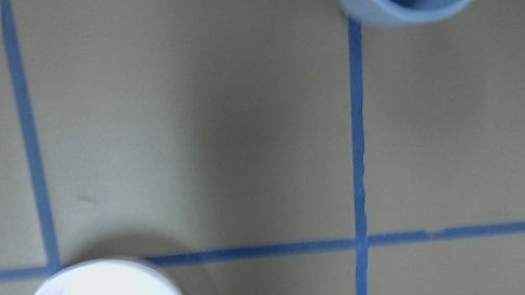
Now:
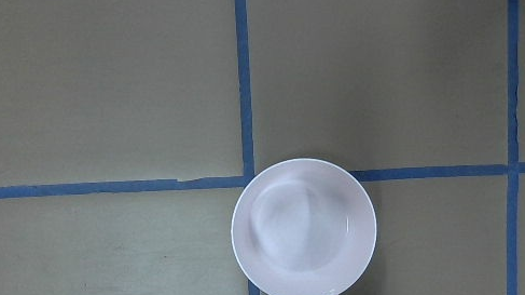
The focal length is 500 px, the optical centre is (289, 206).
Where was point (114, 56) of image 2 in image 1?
out of view
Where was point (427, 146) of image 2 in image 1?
[264, 223]
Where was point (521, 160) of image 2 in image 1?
[370, 233]
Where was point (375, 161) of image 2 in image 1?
[206, 242]
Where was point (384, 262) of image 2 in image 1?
out of view
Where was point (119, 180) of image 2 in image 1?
out of view
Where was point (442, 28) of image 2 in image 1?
[275, 90]
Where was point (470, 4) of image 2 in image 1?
[307, 61]
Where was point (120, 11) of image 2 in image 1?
out of view
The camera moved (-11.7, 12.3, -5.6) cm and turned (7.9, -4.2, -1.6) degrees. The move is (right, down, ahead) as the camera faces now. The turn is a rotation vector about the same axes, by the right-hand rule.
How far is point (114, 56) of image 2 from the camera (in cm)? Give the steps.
In image 1: out of view, so can't triangulate
Depth ≈ 43.7 cm
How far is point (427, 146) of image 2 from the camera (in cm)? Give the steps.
In image 1: (264, 223)
Lens distortion: small
Without the rotation = (264, 223) rotated by (-7.9, 4.2, 1.6) degrees = (299, 293)
Shift in y = 293 - 146 = 147 px
Pixels from centre = 293 - 206 = 87 px
Depth = (focal length * move down - pixels from centre * move ahead) / shift = (500 * 12.3 - 87 * (-5.6)) / 147 = (6150 - (-487.2)) / 147 = 6637.2 / 147 = 45.2 cm
